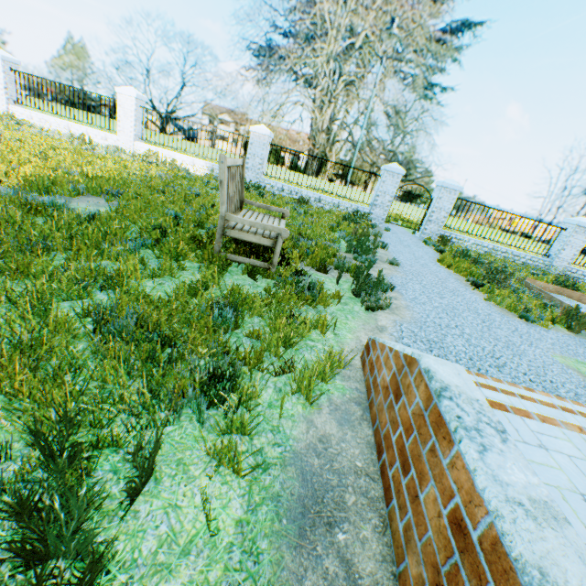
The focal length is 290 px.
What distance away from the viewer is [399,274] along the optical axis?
20.3ft

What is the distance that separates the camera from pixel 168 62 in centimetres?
4969

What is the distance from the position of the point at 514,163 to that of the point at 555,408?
70.6m

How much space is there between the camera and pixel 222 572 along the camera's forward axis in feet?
3.94

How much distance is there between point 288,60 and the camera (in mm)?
53156

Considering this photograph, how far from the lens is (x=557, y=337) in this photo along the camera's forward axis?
5.17 metres

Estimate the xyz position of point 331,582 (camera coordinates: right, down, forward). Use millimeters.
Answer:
(168, 1251, 1265)

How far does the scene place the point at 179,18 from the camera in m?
47.0

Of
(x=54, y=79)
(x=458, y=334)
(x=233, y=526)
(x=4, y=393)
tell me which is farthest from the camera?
(x=54, y=79)

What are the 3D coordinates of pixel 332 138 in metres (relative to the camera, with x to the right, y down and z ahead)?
(8.19, -31.73, 60.25)

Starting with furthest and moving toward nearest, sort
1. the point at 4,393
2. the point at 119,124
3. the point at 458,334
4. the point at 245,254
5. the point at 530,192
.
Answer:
the point at 530,192 → the point at 119,124 → the point at 245,254 → the point at 458,334 → the point at 4,393

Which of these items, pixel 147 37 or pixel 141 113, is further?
pixel 147 37

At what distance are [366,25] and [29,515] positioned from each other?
68772mm

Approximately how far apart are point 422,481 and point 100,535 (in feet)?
4.61

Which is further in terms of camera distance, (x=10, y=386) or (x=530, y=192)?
(x=530, y=192)

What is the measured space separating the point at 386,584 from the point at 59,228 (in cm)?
437

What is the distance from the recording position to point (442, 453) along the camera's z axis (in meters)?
1.27

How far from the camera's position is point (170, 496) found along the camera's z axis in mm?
1400

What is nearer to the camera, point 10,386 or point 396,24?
point 10,386

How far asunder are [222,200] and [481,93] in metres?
68.9

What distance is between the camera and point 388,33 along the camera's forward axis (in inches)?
1983

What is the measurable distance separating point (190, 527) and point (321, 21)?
68107 millimetres

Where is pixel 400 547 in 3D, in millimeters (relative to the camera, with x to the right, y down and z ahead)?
(504, 1190, 1372)
